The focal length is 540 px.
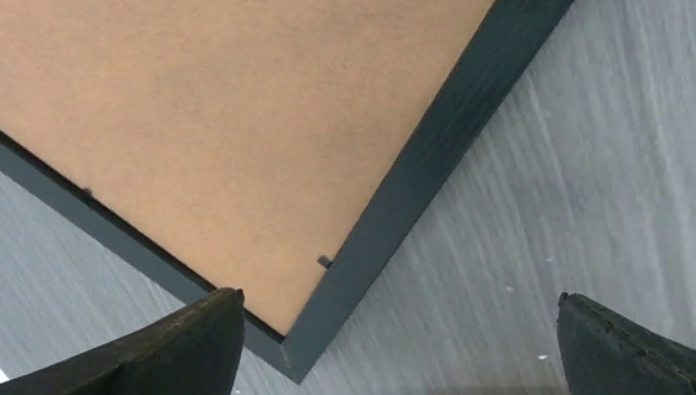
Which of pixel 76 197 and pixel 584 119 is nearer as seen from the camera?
pixel 584 119

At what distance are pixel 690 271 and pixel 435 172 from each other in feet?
0.331

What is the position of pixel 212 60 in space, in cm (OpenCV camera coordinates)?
(-5.0, -5.1, 21.0)

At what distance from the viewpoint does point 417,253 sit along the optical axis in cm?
22.8

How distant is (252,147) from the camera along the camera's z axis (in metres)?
0.218

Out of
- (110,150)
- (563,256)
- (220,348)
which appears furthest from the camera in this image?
(110,150)

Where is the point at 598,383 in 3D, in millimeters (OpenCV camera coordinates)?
(54, 40, 107)

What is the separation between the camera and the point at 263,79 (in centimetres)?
20.3

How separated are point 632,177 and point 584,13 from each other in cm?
5.8

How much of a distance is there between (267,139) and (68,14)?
0.314 ft

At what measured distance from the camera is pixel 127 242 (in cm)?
26.8

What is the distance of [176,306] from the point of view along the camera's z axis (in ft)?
1.017

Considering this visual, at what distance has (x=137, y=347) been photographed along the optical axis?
10.2 centimetres

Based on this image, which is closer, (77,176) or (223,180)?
(223,180)

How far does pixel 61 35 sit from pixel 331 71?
0.403 feet

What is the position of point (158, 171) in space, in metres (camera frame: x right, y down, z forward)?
(-0.082, -0.011, 0.246)

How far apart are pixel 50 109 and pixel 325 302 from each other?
15.2cm

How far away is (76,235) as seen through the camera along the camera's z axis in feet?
1.060

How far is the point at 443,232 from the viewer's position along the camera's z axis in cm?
21.9

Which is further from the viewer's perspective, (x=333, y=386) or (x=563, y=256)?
(x=333, y=386)

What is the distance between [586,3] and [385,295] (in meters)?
0.145

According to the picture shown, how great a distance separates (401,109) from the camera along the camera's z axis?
184mm

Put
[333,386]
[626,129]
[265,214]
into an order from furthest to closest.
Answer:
1. [333,386]
2. [265,214]
3. [626,129]
